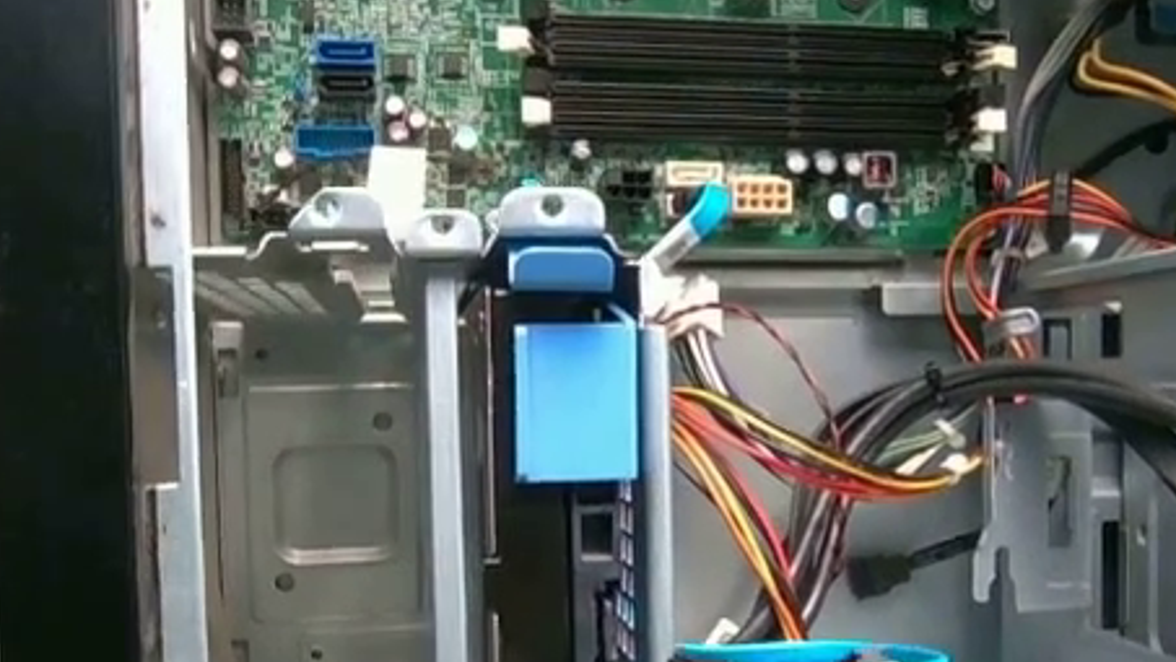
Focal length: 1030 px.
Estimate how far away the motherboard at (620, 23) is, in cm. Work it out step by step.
Actual size ≈ 24.2 cm
Endpoints: (211, 23), (995, 23)
Size in pixels = 995 - 211 = 784 px
Distance from the camera = focal length × actual size / size in pixels = 1030 × 24.2 / 784 = 31.8 cm
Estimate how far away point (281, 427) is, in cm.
31.4
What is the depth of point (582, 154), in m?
0.300
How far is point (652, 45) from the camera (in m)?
0.307
